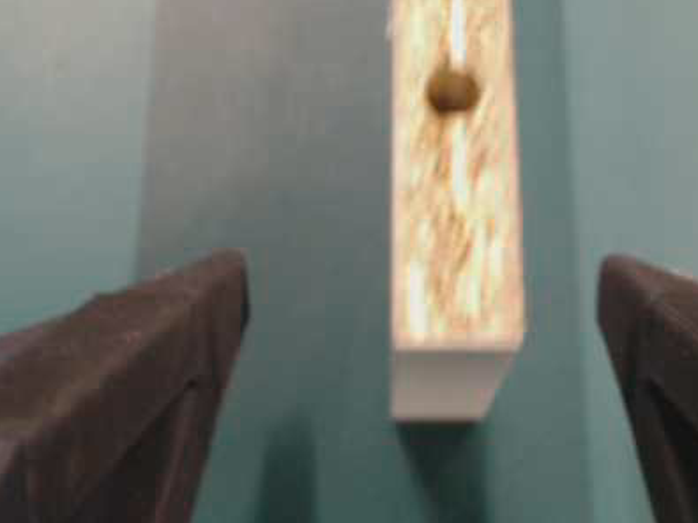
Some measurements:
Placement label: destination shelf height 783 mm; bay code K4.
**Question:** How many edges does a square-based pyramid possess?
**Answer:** A square-based pyramid possesses eight edges.

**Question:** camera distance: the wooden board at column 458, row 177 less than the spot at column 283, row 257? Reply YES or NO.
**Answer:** YES

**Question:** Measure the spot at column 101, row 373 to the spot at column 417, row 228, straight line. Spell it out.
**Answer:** Two inches

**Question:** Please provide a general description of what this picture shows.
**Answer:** The picture shows a pale, wood-like bar with a round hole in it against a blue-green and grey surface, with dark brown gripper fingers at the left and right edges.

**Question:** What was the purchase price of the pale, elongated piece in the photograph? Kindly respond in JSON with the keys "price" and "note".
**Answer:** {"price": null, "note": "The price cannot be determined from the photograph."}

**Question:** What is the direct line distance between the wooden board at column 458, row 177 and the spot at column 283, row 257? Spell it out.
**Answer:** Two inches

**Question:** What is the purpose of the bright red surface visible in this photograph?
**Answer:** The surface is not bright red; it is a muted blue-green and grey.

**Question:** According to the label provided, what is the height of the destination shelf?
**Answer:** The destination shelf height is 783 mm.

